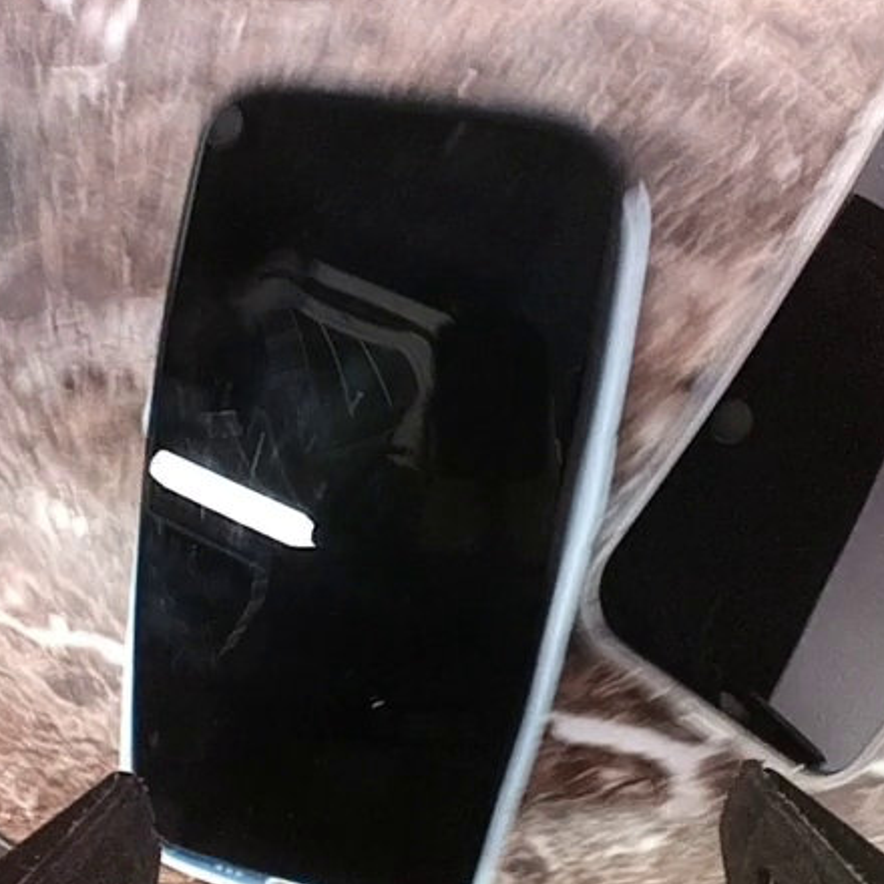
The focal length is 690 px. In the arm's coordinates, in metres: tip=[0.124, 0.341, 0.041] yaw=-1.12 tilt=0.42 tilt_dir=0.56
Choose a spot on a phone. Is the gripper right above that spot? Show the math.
Phone: at (406, 290)
Going straight down, the gripper lands at: (448, 764)
Gap right in the image: about -0.006 m
Gap up in the image: about 0.082 m
Image right, in the arm's axes = (cos(yaw), sin(yaw)) = (cos(-1.12), sin(-1.12)) = (0.436, -0.900)
Image up, in the arm's axes = (-sin(yaw), cos(yaw)) = (0.900, 0.436)
Move = gap right * image right + gap up * image up = -0.006 * (0.436, -0.900) + 0.082 * (0.900, 0.436) = (0.071, 0.041) m
New position = tip + move = (0.124, 0.341) + (0.071, 0.041) = (0.195, 0.382) m
Length of the move = sqrt(0.071^2 + 0.041^2) = 0.082 m
Lined up (within 0.02 m)? 0.082 >= 0.02, so no
